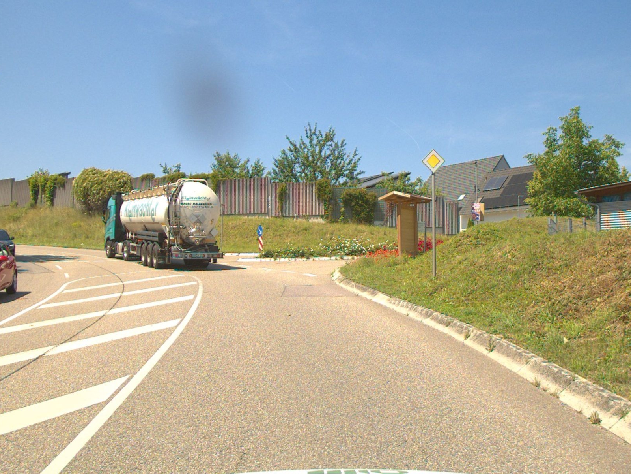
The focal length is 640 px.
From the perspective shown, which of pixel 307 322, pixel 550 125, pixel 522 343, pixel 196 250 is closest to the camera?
pixel 522 343

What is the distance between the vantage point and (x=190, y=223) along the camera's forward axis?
89.2ft

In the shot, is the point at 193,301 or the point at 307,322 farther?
the point at 193,301

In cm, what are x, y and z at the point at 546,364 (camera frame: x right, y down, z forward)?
(242, 128, 667)

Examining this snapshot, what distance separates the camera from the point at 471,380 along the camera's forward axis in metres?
6.59

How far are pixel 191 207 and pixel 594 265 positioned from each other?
19.9 metres

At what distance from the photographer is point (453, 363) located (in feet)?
24.4

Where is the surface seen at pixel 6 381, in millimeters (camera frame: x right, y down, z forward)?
(-3295, 1466, 6839)

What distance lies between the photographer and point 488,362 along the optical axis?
24.4ft

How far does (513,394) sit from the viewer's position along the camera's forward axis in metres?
6.03

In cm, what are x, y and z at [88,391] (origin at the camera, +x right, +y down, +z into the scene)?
(-223, 144, 630)

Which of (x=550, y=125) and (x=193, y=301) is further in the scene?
(x=550, y=125)

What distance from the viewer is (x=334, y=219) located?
52.1 metres

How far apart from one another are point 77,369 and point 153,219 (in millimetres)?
23269

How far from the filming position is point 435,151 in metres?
15.6

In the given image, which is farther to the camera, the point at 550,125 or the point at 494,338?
the point at 550,125

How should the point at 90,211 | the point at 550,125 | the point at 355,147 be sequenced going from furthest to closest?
the point at 90,211 → the point at 355,147 → the point at 550,125

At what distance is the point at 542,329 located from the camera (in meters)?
8.25

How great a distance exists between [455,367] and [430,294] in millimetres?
6451

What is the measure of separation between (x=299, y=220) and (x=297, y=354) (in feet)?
145

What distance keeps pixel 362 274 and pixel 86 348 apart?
11.0 m

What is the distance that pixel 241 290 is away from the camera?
17411 millimetres

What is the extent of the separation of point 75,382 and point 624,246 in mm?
7935
